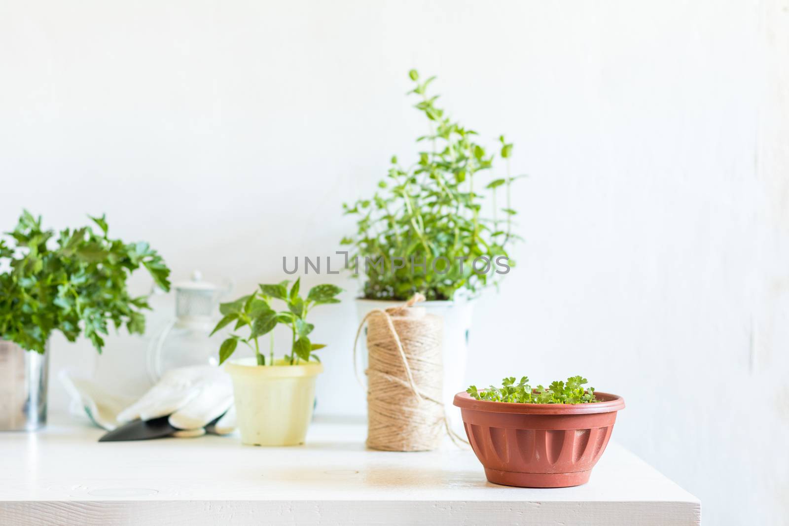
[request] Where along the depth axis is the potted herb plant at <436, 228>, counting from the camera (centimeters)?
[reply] 135.9 cm.
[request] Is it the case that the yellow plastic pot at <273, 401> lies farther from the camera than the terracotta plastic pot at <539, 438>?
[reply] Yep.
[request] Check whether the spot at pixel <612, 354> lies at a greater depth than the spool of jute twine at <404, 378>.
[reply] Yep.
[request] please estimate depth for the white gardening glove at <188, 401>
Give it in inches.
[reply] 51.4 in.
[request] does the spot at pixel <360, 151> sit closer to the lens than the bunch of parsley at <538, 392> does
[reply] Nope.
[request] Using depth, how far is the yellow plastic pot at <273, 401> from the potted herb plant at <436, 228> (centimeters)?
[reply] 30.6 cm.
